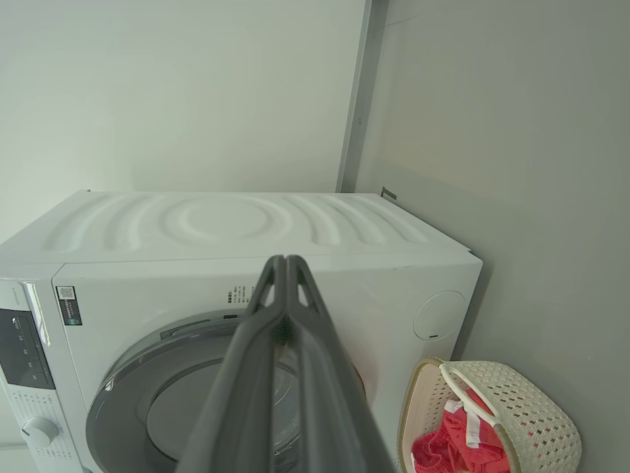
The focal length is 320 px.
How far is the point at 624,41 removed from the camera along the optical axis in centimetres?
32.2

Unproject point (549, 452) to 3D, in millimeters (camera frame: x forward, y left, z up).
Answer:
(345, -235, -217)

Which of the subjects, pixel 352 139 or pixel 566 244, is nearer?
pixel 566 244

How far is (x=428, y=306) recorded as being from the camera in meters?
0.473

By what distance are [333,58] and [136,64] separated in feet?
1.308

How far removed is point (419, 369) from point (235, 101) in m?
0.586

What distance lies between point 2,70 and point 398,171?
0.766 m

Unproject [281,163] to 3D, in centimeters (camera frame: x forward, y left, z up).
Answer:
(75.5, 8.0, 17.2)

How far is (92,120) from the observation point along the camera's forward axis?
592mm

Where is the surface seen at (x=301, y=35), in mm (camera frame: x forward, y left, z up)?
(652, 28, 408)

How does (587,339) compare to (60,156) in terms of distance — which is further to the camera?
(60,156)

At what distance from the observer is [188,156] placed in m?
0.676

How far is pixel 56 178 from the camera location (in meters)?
0.612

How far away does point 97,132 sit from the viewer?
23.71 inches

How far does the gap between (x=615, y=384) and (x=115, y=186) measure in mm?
830

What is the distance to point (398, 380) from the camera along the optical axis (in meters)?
0.522

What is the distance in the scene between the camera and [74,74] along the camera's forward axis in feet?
1.808

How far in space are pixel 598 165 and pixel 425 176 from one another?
0.260 meters

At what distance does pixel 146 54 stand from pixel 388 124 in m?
0.496

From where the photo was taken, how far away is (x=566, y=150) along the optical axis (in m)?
0.383

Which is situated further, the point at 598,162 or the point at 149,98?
the point at 149,98
